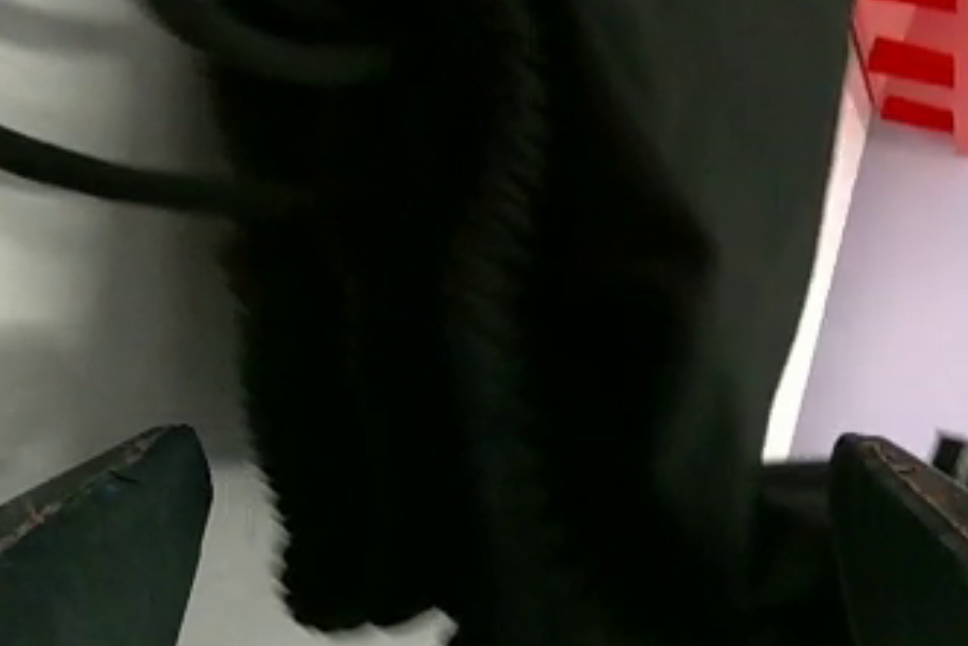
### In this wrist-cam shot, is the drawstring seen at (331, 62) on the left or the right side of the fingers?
left

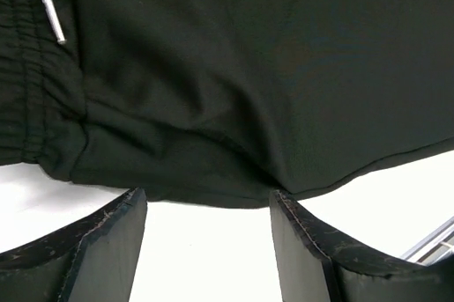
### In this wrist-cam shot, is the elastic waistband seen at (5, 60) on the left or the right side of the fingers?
left

